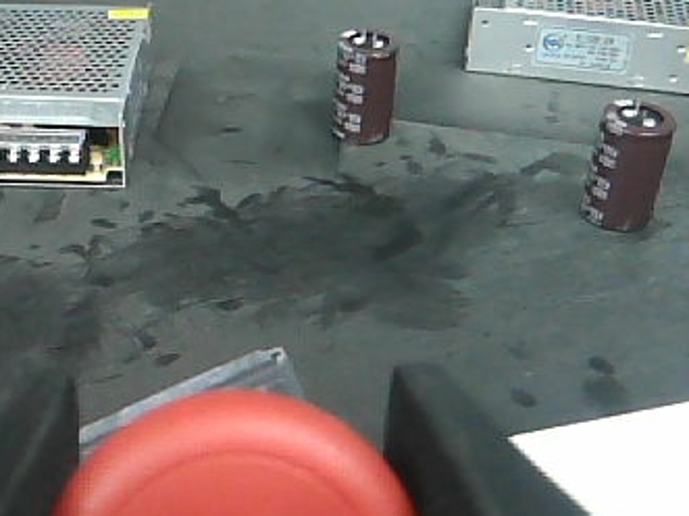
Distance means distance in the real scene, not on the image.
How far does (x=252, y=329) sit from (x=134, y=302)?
5.0cm

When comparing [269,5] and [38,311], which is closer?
[38,311]

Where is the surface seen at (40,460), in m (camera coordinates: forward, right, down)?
(0.093, -0.028, 0.018)

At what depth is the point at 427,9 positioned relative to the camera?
2.163 feet

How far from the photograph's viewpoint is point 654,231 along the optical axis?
47.3cm

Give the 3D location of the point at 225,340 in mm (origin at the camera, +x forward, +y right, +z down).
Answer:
(396, -46, 32)

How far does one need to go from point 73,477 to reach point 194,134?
16.93 inches

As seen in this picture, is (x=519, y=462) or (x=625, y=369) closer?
(x=519, y=462)

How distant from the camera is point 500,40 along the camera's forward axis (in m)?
0.576

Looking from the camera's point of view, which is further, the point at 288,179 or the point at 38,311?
the point at 288,179

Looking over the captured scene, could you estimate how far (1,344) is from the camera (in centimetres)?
38.5

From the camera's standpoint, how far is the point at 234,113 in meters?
0.540

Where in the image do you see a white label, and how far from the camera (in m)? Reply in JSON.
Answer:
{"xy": [573, 46], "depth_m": 0.572}

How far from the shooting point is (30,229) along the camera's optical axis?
44.5cm

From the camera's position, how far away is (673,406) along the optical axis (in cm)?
35.0

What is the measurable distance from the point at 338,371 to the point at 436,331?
4.6 cm

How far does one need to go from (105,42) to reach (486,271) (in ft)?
0.743

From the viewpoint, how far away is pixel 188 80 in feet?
1.856
